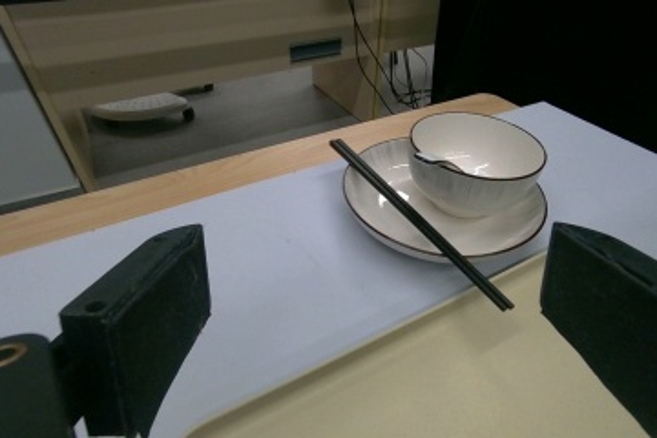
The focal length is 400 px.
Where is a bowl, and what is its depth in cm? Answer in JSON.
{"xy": [477, 159], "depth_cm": 38.0}
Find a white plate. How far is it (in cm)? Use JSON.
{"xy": [486, 236], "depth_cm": 34.0}
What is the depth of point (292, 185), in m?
0.409
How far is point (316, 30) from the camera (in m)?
1.411
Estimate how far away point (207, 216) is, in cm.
37.1
